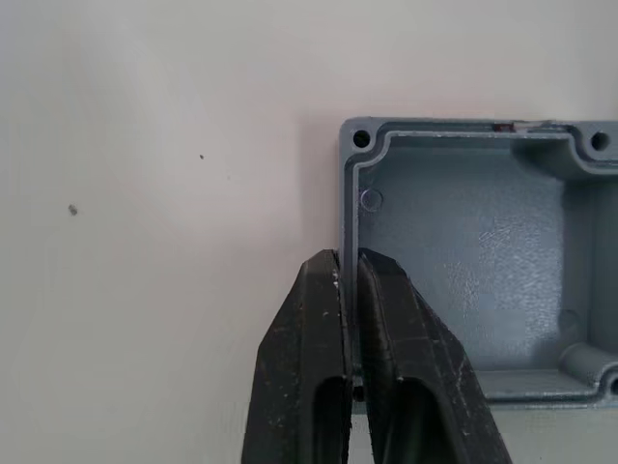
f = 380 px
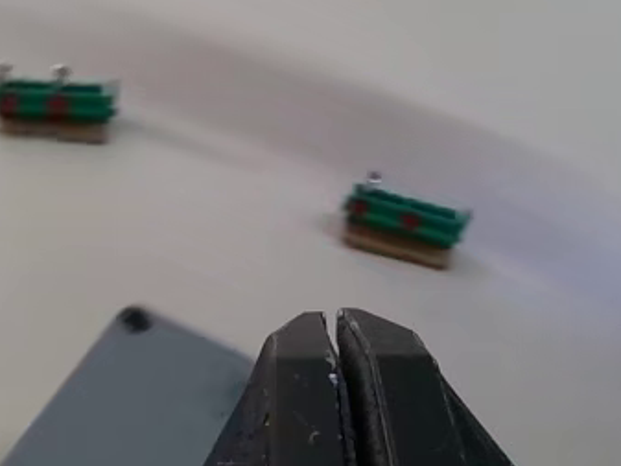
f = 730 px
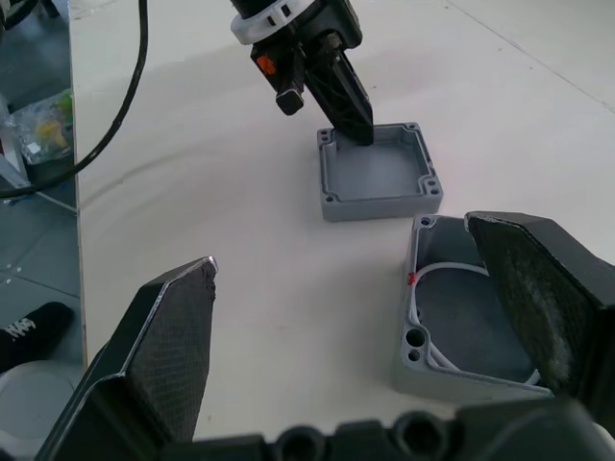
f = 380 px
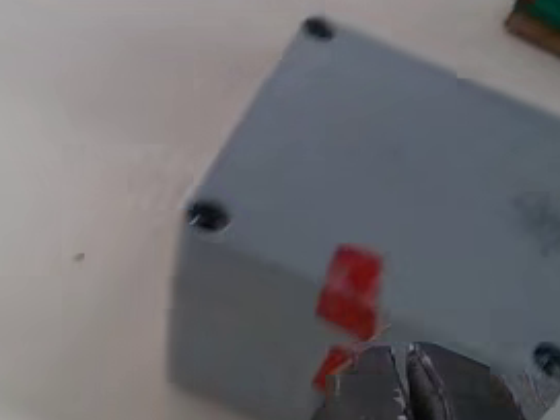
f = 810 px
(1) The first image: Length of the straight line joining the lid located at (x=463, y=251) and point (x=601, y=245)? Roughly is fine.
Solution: 4 cm
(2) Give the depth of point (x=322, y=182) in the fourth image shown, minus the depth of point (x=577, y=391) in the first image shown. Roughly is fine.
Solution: 7 cm
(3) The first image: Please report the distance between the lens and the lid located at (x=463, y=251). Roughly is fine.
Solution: 10 cm
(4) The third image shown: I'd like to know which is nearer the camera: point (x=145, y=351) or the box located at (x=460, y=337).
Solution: point (x=145, y=351)
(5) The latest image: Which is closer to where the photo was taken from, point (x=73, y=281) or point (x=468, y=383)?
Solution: point (x=468, y=383)
